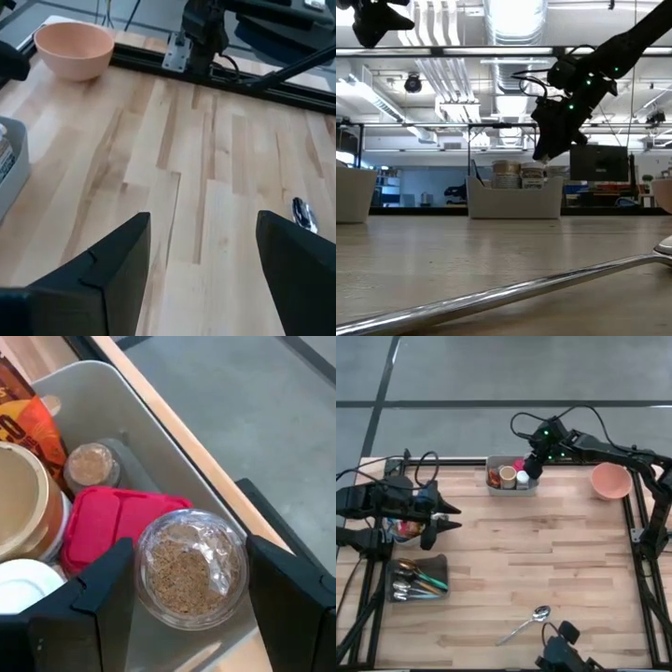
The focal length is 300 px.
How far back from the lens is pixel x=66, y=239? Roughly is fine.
~0.39m.
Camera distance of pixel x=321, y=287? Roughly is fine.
~0.07m.
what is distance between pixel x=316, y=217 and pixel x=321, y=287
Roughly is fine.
~0.47m.
